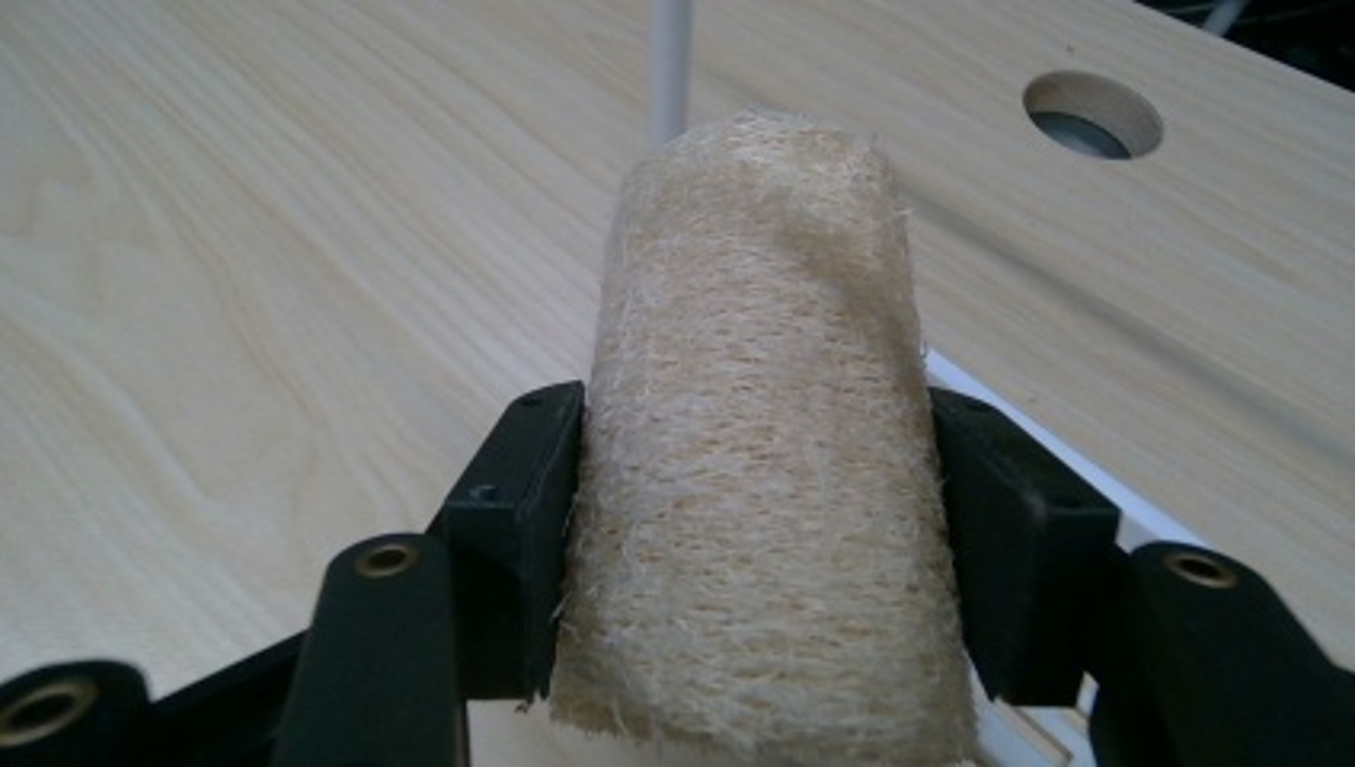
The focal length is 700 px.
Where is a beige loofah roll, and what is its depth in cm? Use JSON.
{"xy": [758, 634], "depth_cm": 7.0}
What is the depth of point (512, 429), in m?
0.09
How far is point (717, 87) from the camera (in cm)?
24.8
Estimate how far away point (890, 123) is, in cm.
24.2
